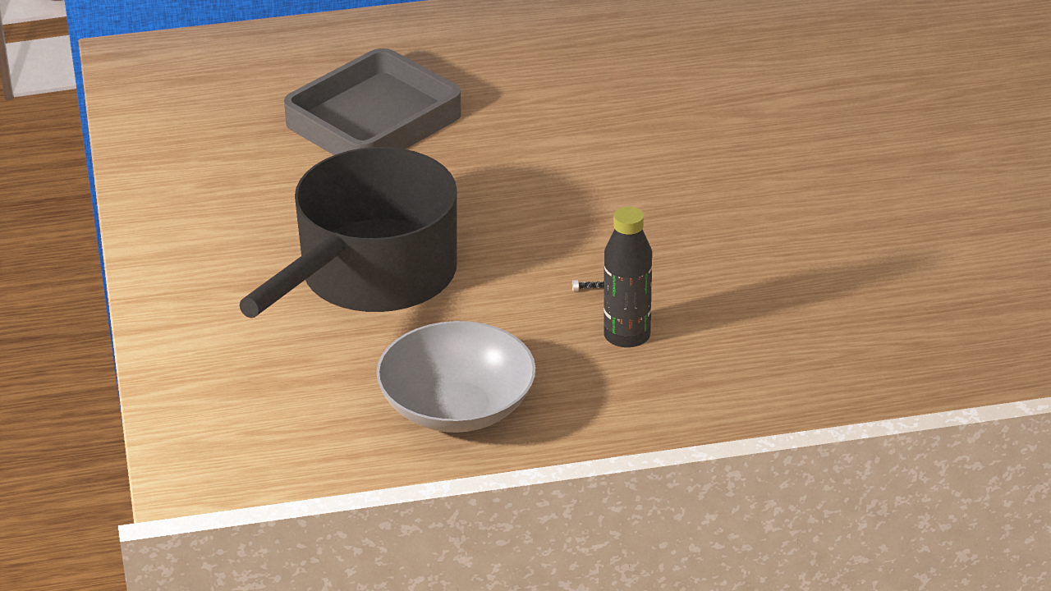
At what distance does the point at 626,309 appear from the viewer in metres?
2.669

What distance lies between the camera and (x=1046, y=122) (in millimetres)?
3020

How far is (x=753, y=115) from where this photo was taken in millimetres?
3039

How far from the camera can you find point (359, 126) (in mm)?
3024

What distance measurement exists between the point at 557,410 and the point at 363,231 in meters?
0.367

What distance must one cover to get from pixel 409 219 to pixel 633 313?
1.065 feet

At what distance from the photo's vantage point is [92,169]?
3305mm

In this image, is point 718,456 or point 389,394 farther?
point 389,394

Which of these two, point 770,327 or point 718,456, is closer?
point 718,456

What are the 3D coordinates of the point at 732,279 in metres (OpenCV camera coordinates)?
(0.219, -0.017, 2.789)

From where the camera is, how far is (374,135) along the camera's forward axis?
300.9cm

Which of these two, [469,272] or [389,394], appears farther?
[469,272]

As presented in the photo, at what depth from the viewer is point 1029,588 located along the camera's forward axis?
7.981 feet

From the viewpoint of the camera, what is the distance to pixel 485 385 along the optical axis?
8.679 ft

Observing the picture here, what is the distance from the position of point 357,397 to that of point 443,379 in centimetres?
8.9

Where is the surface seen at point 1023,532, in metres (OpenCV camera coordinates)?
(0.451, 0.215, 2.386)

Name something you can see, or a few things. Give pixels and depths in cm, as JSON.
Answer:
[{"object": "bolt", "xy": [586, 285], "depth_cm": 277.1}, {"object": "bowl", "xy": [456, 375], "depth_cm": 265.8}]

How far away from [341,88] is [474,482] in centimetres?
94.5
